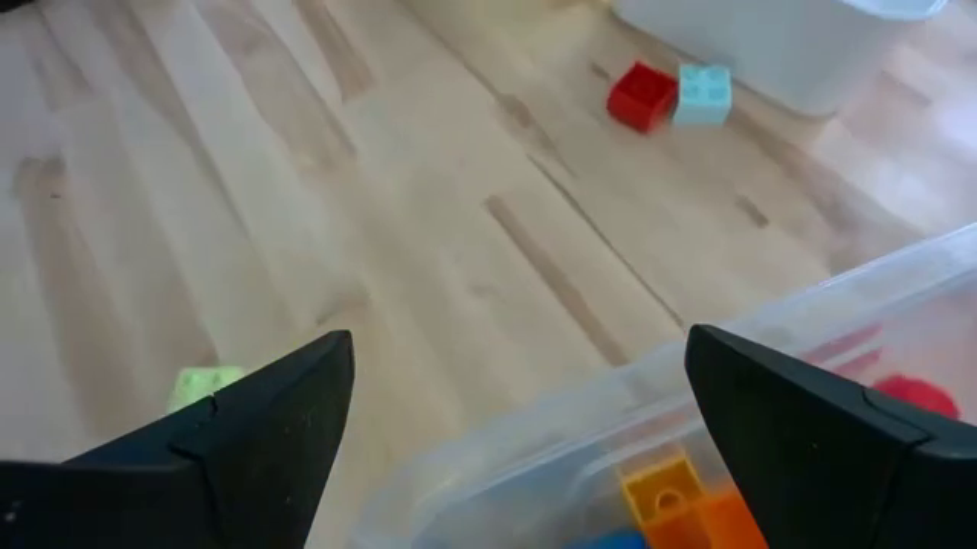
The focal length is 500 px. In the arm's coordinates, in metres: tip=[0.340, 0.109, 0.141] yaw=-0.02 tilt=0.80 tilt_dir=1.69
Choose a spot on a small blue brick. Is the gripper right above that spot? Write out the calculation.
Small blue brick: at (704, 107)
Spot straight below the gripper: (553, 437)
Offset right in the image ≈ 0.104 m
Offset up in the image ≈ 0.193 m
Image right, in the arm's axes = (cos(yaw), sin(yaw)) = (cos(-0.02), sin(-0.02)) = (1.000, -0.020)
Image up, in the arm's axes = (-sin(yaw), cos(yaw)) = (0.020, 1.000)
Move = offset right * image right + offset up * image up = 0.104 * (1.000, -0.020) + 0.193 * (0.020, 1.000) = (0.108, 0.191) m
New position = tip + move = (0.340, 0.109) + (0.108, 0.191) = (0.448, 0.300) m
Distance to move = sqrt(0.108^2 + 0.191^2) = 0.219 m
Lined up (within 0.02 m)? 0.219 >= 0.02, so no
